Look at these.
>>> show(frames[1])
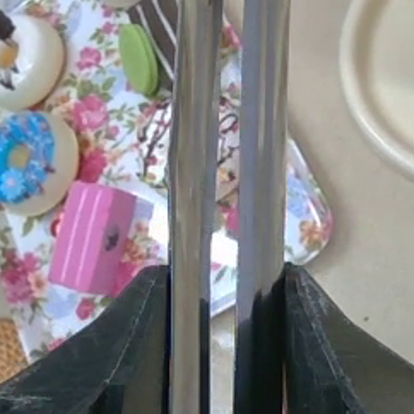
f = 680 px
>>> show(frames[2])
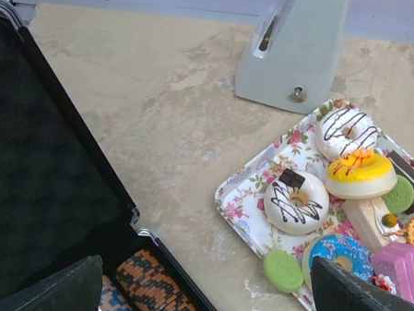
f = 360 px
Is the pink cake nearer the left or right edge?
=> Right
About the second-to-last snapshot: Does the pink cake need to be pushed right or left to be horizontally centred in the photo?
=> Right
